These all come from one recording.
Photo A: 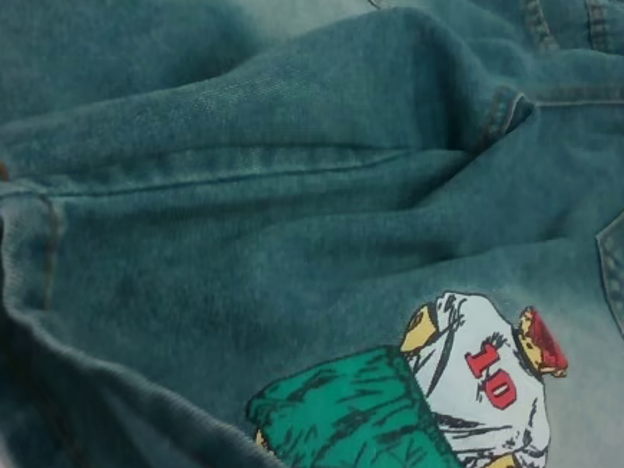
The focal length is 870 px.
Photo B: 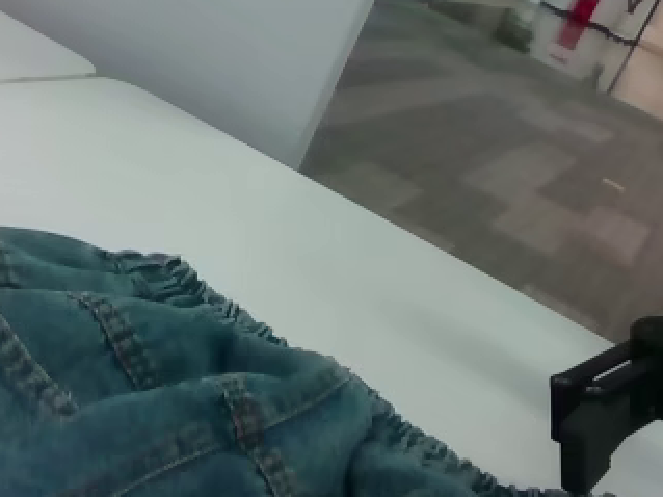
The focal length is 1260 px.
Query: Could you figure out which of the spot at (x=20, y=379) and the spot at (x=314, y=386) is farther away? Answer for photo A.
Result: the spot at (x=314, y=386)
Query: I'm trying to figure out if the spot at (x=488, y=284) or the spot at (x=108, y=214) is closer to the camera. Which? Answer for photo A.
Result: the spot at (x=108, y=214)
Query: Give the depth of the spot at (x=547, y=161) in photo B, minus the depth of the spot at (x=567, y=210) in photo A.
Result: 376.3 cm
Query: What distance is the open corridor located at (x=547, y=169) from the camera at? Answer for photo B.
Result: 403.7 cm
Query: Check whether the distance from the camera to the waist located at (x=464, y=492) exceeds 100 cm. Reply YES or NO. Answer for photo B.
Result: NO
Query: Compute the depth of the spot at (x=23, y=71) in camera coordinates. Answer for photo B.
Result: 79.7 cm
